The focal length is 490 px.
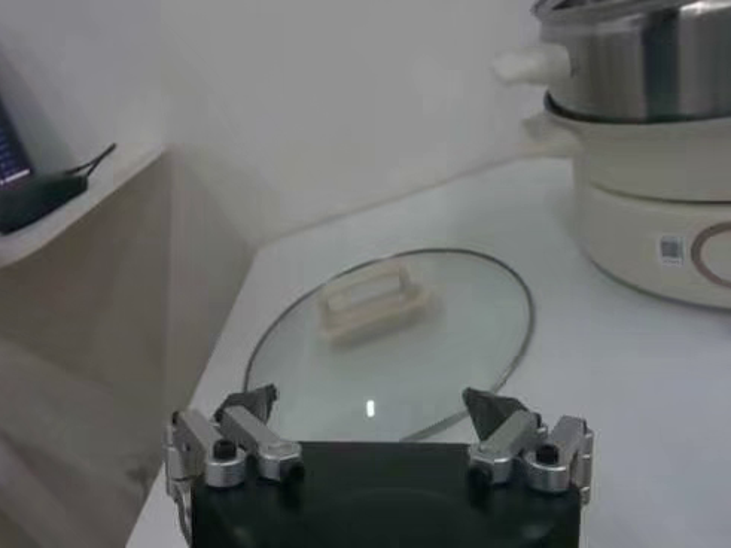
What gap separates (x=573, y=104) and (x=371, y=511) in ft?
1.081

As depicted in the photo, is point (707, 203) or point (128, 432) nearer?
point (707, 203)

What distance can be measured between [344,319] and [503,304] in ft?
0.470

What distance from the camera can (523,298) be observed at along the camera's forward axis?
17.25 inches

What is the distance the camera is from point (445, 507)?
131mm

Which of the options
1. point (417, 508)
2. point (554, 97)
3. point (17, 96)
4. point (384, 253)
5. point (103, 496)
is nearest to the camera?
point (417, 508)

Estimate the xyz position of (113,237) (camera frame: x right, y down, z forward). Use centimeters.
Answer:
(-40.4, -5.9, 77.2)

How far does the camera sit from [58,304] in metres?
0.832

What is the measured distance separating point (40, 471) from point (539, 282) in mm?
1123

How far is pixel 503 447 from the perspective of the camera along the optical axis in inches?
5.94

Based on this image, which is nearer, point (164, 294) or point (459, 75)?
point (459, 75)

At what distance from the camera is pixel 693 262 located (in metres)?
0.337

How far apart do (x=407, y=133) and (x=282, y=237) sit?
250 mm

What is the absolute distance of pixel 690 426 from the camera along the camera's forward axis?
29.0 cm

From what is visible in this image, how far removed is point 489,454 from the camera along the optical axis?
148 mm

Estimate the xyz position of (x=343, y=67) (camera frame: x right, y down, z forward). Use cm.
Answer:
(-3.0, -27.4, 65.0)

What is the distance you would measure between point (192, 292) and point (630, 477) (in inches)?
27.98

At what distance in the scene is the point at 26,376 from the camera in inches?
35.86

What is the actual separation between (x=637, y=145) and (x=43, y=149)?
2.506 ft

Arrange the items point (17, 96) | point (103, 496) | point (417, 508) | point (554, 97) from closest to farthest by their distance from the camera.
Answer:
point (417, 508) < point (554, 97) < point (17, 96) < point (103, 496)

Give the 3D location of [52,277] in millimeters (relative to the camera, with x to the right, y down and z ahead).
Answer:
(-526, 6, 805)

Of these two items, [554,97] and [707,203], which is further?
[554,97]

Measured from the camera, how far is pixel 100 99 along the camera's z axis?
26.47 inches
